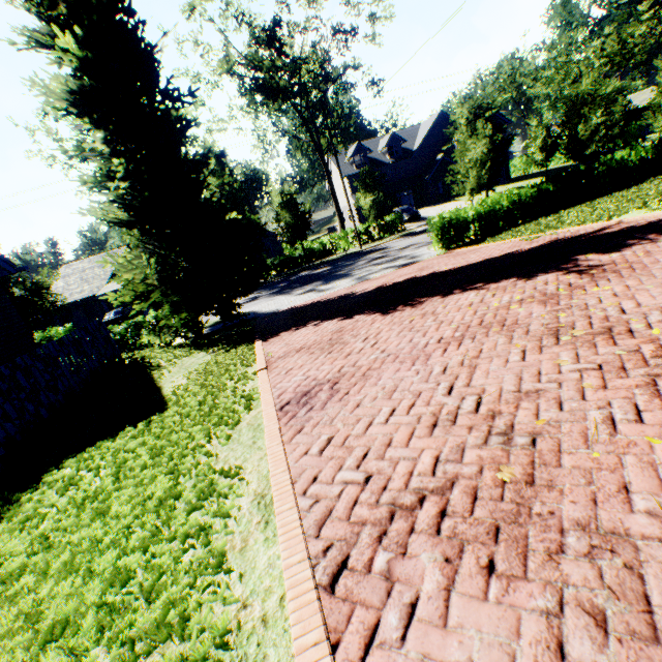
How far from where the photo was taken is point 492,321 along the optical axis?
507cm

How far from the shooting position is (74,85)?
962cm

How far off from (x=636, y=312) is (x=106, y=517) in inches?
244

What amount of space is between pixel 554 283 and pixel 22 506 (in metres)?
8.42

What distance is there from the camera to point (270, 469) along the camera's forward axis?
3.24m

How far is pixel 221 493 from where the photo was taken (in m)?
3.11

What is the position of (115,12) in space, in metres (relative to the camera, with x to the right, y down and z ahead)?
(-6.51, -9.60, 9.99)

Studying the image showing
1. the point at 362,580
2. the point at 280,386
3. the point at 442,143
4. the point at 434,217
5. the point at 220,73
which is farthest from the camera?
the point at 442,143

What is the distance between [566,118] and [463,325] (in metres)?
22.5

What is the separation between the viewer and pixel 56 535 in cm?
319

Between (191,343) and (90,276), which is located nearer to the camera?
(191,343)

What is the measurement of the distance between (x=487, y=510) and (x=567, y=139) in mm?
26448

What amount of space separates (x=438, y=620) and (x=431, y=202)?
49.9 metres

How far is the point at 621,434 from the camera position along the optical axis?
94.5 inches

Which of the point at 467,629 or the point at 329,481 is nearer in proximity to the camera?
the point at 467,629

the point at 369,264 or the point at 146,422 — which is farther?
the point at 369,264

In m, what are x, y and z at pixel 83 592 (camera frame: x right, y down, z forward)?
(-1.82, 1.92, 2.43)

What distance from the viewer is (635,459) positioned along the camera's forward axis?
2.19 m

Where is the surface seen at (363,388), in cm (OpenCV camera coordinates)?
(43, 75, 433)

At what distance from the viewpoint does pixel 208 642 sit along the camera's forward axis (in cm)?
188

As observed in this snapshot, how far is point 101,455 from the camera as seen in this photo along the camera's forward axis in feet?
15.0

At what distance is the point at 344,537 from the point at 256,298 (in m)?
20.6

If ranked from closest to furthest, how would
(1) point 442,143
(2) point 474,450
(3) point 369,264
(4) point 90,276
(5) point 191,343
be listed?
(2) point 474,450, (5) point 191,343, (3) point 369,264, (4) point 90,276, (1) point 442,143
